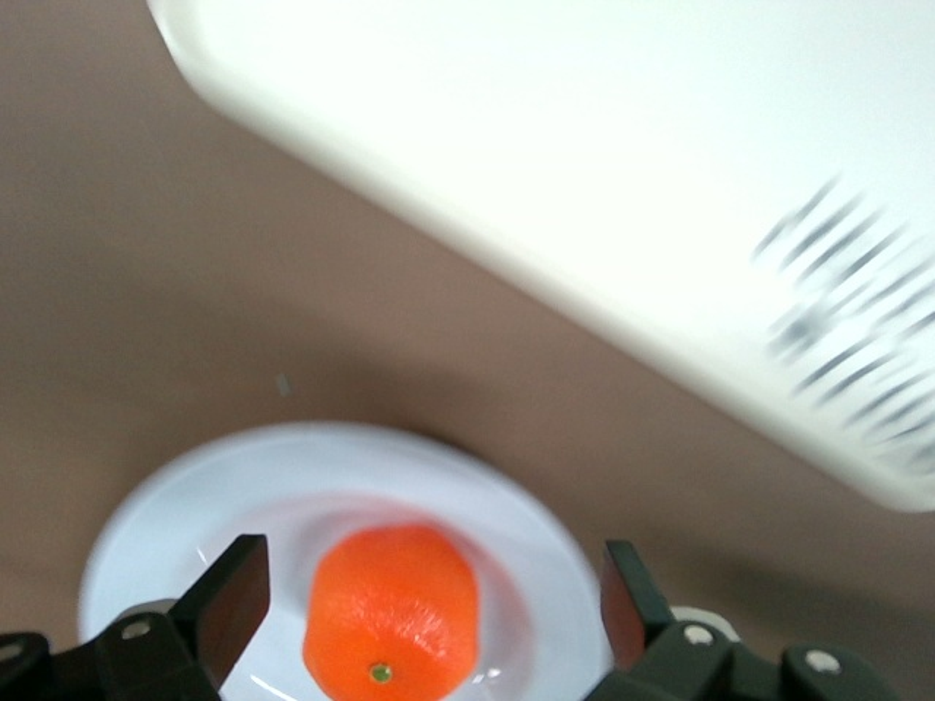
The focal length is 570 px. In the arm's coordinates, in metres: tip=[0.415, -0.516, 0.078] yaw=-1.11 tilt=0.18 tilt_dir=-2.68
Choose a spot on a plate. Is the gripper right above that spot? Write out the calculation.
Plate: at (303, 485)
Spot straight below the gripper: (446, 461)
Gap right in the picture ≈ -0.061 m
Gap up in the picture ≈ -0.010 m
Picture right, in the arm's axes = (cos(yaw), sin(yaw)) = (cos(-1.11), sin(-1.11)) = (0.445, -0.896)
Picture up, in the arm's axes = (-sin(yaw), cos(yaw)) = (0.896, 0.445)
Move = gap right · picture right + gap up · picture up = -0.061 · (0.445, -0.896) + (-0.010) · (0.896, 0.445) = (-0.036, 0.050) m
Target = tip + move = (0.415, -0.516) + (-0.036, 0.050) = (0.379, -0.466) m
Distance to move = √((-0.036)² + 0.050²) = 0.062 m
Lined up (within 0.02 m)? 0.062 ≥ 0.02, so no
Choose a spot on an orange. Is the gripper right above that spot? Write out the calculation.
Orange: at (390, 634)
Spot straight below the gripper: (446, 461)
Gap right in the picture ≈ -0.018 m
Gap up in the picture ≈ -0.041 m
Picture right, in the arm's axes = (cos(yaw), sin(yaw)) = (cos(-1.11), sin(-1.11)) = (0.445, -0.896)
Picture up, in the arm's axes = (-sin(yaw), cos(yaw)) = (0.896, 0.445)
Move = gap right · picture right + gap up · picture up = -0.018 · (0.445, -0.896) + (-0.041) · (0.896, 0.445) = (-0.045, -0.002) m
Target = tip + move = (0.415, -0.516) + (-0.045, -0.002) = (0.370, -0.518) m
Distance to move = √((-0.045)² + (-0.002)²) = 0.045 m
Lined up (within 0.02 m)? 0.045 ≥ 0.02, so no
